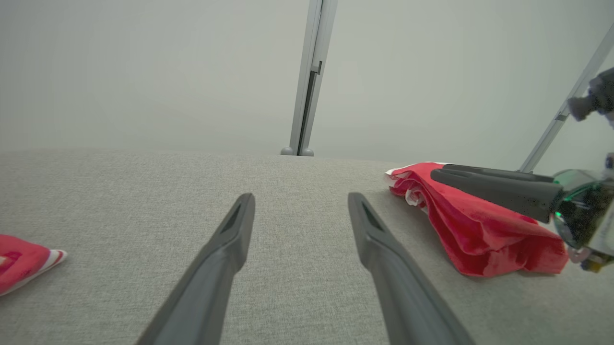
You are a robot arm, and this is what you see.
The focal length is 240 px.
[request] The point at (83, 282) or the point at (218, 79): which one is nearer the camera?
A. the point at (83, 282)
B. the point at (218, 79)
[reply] A
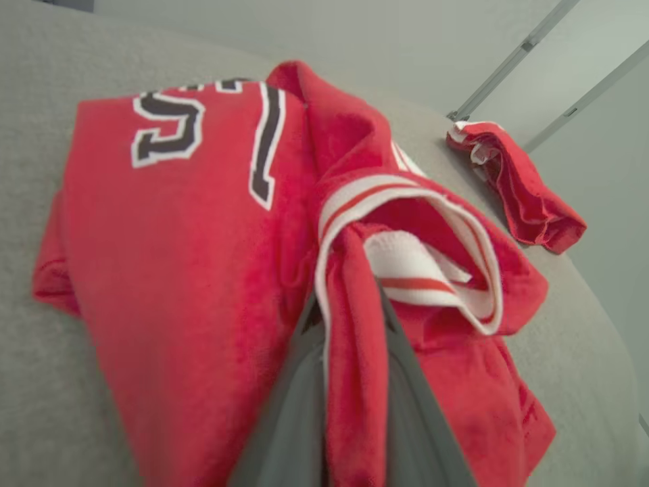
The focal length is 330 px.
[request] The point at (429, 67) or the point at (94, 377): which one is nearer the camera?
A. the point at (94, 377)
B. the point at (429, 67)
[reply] A
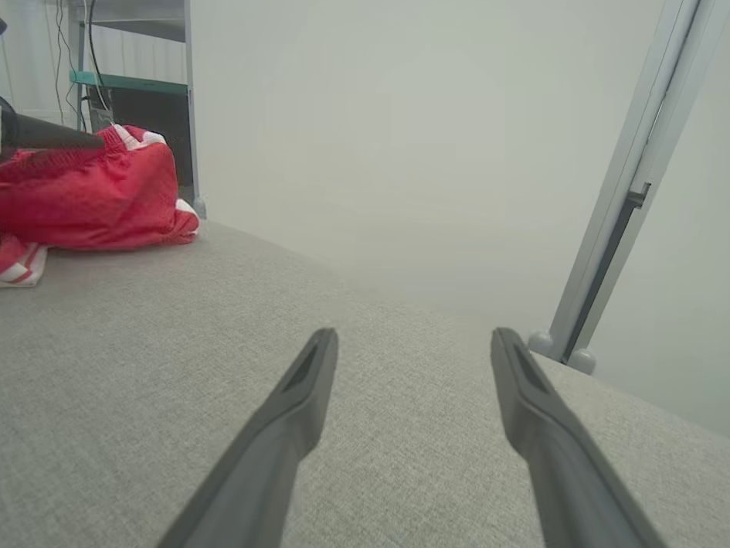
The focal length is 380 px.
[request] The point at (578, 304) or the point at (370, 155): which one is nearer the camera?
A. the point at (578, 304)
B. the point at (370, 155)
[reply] A
